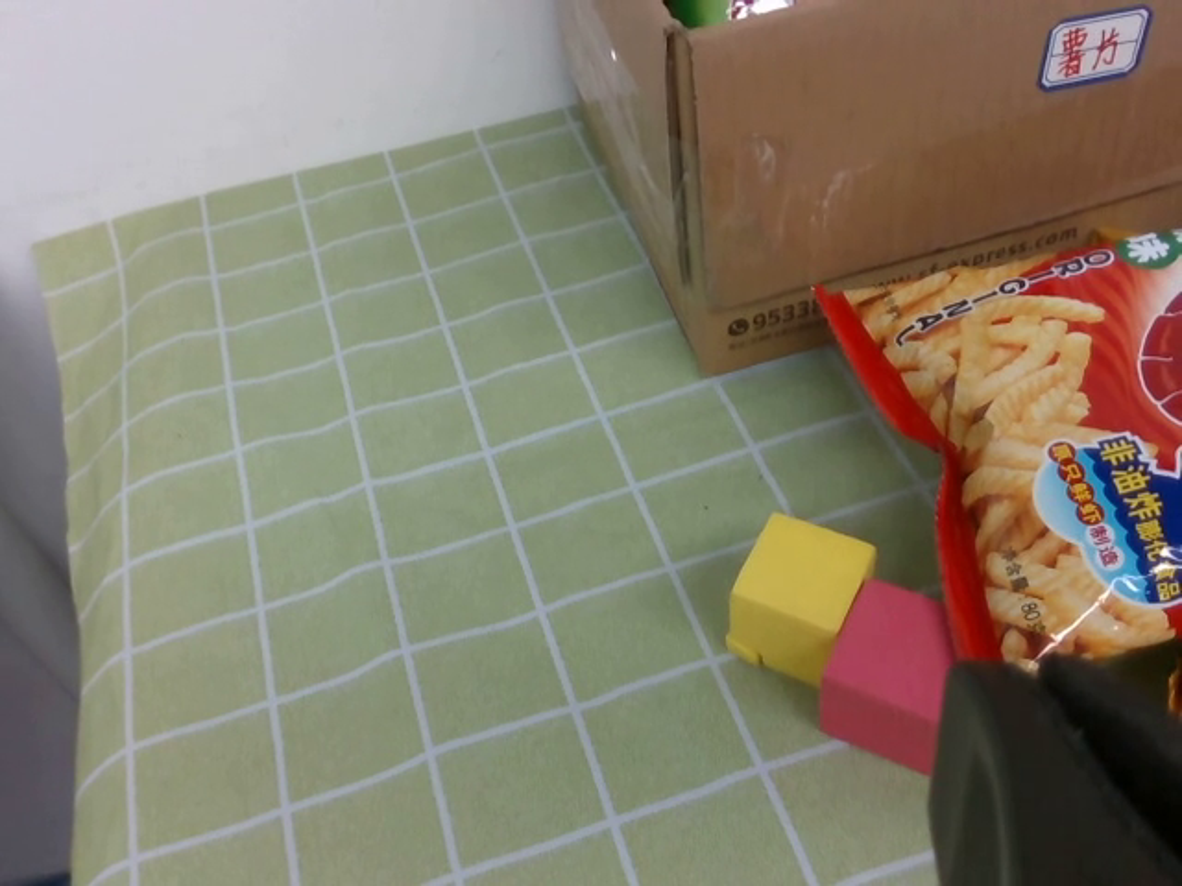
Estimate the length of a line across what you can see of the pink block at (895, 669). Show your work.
True span ≈ 5.0 cm
Edges: (866, 750), (923, 596)
Apparent span = √((923 − 866)² + (750 − 596)²) = 164 px
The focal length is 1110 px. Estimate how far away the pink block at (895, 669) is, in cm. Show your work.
Distance = focal length × true span / apparent span = 1110 × 5.0 / 164 = 33.8 cm
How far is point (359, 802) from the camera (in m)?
0.356
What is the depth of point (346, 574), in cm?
41.6
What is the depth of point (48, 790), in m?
0.867
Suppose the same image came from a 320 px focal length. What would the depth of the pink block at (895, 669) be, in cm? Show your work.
Distance = focal length × true span / apparent span = 320 × 5.0 / 164 = 9.8 cm
